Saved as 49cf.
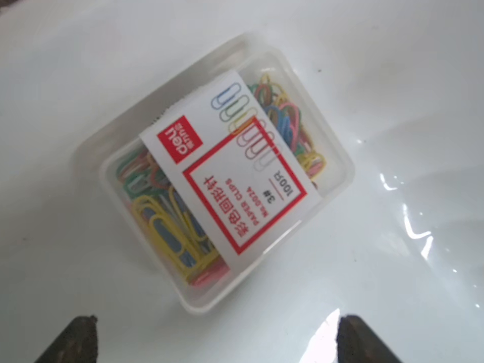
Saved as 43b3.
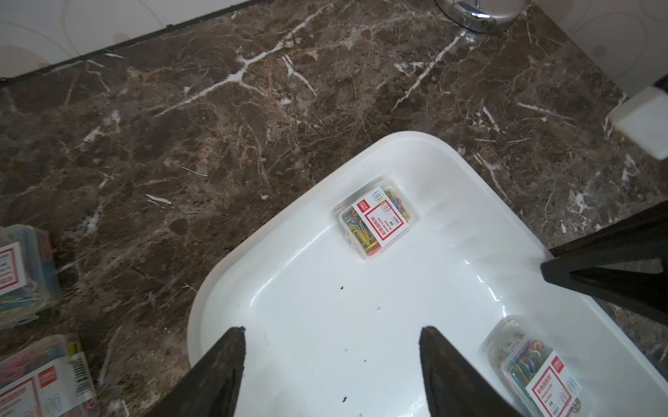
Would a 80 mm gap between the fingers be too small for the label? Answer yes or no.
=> No
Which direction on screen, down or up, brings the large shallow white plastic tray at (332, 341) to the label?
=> Up
